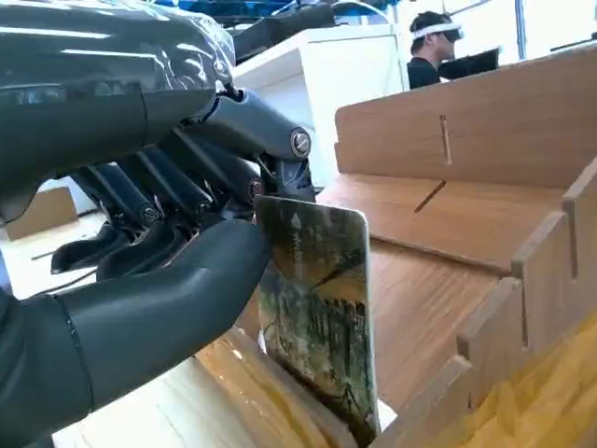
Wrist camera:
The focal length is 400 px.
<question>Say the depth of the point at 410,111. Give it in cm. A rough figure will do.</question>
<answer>About 26 cm</answer>
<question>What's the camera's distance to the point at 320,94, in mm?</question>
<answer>About 503 mm</answer>
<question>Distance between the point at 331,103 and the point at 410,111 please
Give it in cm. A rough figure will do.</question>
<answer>About 26 cm</answer>
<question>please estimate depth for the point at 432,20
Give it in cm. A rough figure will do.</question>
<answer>About 179 cm</answer>
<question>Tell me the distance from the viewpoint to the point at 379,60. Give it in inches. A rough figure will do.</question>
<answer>About 21 in</answer>
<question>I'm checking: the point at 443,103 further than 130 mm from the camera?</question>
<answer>Yep</answer>
